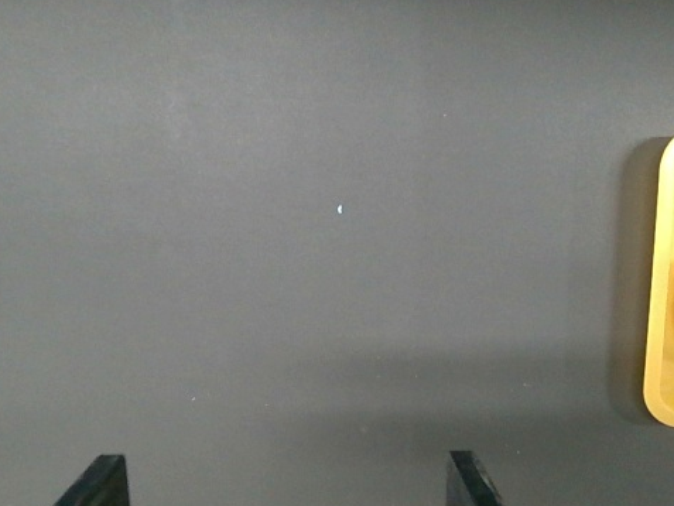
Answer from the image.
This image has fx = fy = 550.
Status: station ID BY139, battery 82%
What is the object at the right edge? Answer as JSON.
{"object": "yellow tray"}
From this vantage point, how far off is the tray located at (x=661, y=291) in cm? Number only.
47.1
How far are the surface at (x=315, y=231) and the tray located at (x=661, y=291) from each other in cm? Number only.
30.2
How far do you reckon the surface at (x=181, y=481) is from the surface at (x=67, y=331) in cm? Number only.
17.5
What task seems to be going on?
No clear task is visible; the gripper is open over a mostly empty surface.
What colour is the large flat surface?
Grey
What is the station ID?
BY139
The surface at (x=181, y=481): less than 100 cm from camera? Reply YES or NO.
YES
